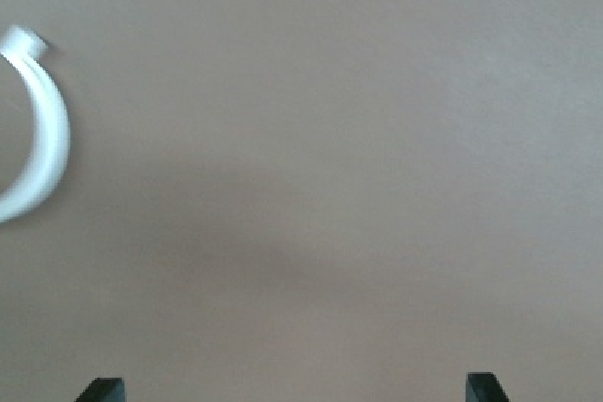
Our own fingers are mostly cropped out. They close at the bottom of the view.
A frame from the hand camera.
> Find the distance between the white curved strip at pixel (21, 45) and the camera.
47.7 cm
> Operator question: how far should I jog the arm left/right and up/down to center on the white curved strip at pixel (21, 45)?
25.1 cm to the left, 13.8 cm up
